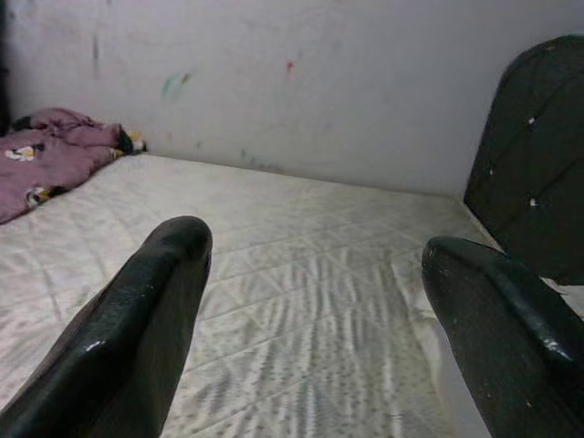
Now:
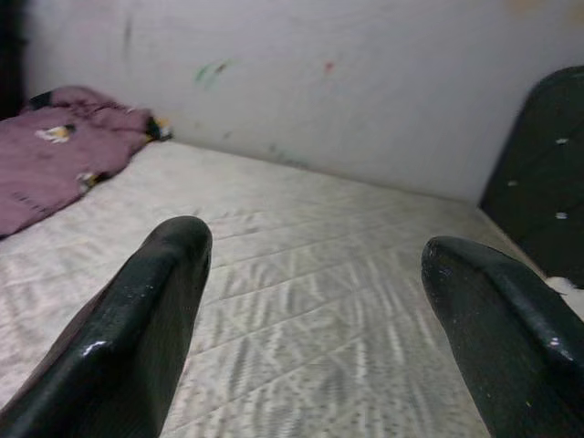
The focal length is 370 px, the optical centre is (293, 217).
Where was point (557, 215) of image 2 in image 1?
[529, 203]
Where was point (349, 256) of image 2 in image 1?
[290, 258]
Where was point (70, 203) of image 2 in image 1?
[15, 217]
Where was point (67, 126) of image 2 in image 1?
[36, 145]
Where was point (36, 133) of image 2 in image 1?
[5, 153]
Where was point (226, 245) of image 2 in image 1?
hidden
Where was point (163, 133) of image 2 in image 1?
[136, 147]
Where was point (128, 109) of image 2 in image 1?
[102, 125]
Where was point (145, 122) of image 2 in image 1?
[115, 137]
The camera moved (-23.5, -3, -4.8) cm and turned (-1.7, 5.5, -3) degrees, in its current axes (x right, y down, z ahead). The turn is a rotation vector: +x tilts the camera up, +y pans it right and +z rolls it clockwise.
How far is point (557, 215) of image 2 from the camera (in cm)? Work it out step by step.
Match in image 1: (529, 203)
Lens distortion: small
With the camera's turn undone = (529, 203) rotated by (1.7, -5.5, 3) degrees = (483, 204)
Disparity in x = 483 - 557 = -74 px
Pixels from centre = 483 - 293 = 190 px
Depth = (focal length * move right - pixels from centre * move ahead) / disparity = (370 * (-23.5) - 190 * (-4.8)) / (-74) = (-8695 - (-912)) / (-74) = -7783 / (-74) = 105.2 cm
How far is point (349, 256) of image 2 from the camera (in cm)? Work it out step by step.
Match in image 1: (290, 258)
Lens distortion: small
With the camera's turn undone = (290, 258) rotated by (1.7, -5.5, 3) degrees = (253, 246)
Disparity in x = 253 - 349 = -96 px
Pixels from centre = 253 - 293 = -40 px
Depth = (focal length * move right - pixels from centre * move ahead) / disparity = (370 * (-23.5) - (-40) * (-4.8)) / (-96) = (-8695 - 192) / (-96) = -8887 / (-96) = 92.6 cm
